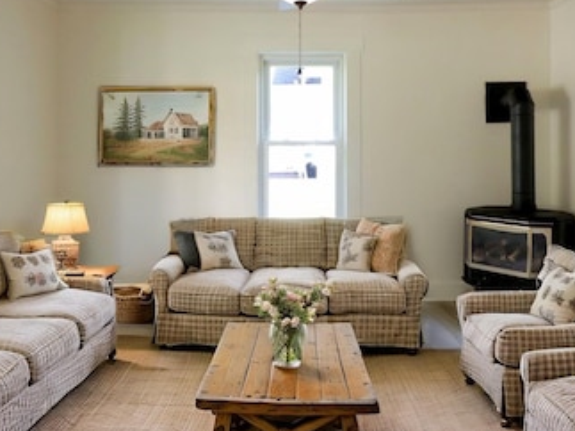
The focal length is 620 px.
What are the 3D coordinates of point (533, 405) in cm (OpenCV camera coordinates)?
(108, 82, 281)

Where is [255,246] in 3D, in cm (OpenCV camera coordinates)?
(-27, 26, 537)

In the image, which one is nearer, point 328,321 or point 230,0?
point 328,321

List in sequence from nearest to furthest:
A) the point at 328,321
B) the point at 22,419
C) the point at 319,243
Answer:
the point at 22,419
the point at 328,321
the point at 319,243

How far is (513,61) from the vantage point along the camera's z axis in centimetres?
579

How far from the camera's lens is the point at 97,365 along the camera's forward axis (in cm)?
411

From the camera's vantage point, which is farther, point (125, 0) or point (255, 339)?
point (125, 0)

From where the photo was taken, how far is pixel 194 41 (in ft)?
18.9

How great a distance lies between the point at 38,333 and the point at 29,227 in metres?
2.29

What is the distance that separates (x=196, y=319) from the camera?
4.53 meters

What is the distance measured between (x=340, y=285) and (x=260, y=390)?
1.88 metres

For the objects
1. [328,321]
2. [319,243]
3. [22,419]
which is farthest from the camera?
[319,243]

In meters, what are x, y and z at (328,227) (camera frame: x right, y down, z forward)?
(0.35, 0.09, 5.35)

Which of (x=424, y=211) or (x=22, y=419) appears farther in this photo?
(x=424, y=211)

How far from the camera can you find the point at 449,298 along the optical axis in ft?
19.7

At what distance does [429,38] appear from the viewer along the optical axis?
5787mm

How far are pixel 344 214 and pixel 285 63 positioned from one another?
1.58 metres

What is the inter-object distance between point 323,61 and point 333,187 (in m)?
1.24

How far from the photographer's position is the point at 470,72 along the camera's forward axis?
5816 mm

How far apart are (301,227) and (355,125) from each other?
1.21 metres

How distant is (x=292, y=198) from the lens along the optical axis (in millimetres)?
6107

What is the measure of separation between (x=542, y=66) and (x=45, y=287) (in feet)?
15.6

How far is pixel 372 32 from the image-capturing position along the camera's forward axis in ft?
19.0
